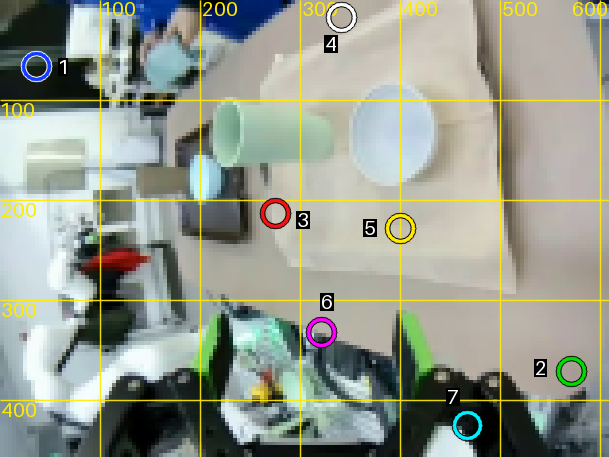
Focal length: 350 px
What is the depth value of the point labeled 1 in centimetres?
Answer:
About 274.3 cm.
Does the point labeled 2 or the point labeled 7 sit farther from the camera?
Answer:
The point labeled 2.
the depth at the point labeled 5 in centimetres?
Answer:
About 41.6 cm.
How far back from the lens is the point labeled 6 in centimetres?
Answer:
About 58.7 cm.
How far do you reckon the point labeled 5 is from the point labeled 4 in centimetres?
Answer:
About 33.1 cm.
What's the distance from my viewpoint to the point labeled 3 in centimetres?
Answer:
About 59.8 cm.
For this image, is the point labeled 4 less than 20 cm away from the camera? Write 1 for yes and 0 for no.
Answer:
0
